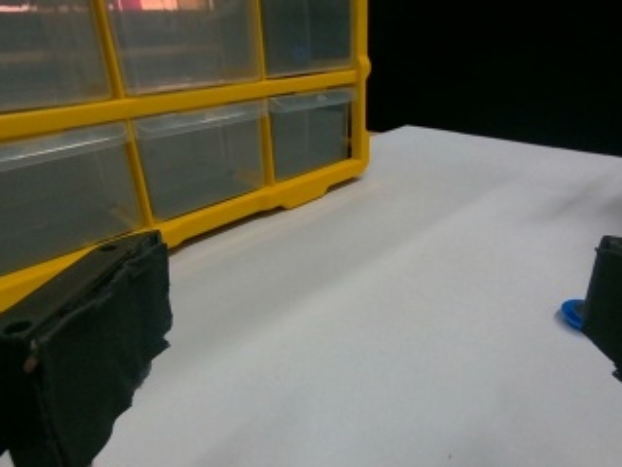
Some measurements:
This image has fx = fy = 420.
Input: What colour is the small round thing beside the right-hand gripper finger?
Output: The small round thing is blue.
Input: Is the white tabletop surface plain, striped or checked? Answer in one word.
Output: Plain
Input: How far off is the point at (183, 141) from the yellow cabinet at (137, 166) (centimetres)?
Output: Approximately 4.2 cm.
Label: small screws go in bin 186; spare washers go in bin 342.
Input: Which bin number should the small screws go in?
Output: Bin 186
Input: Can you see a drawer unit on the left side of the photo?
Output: Yes, there is one.
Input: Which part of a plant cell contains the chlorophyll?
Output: The chloroplasts
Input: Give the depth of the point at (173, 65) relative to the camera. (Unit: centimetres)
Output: Approximately 31.2 cm.
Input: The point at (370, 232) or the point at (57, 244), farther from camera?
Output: I'd go with the point at (370, 232).
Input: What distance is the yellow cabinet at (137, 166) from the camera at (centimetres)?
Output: Roughly 31.0 cm.
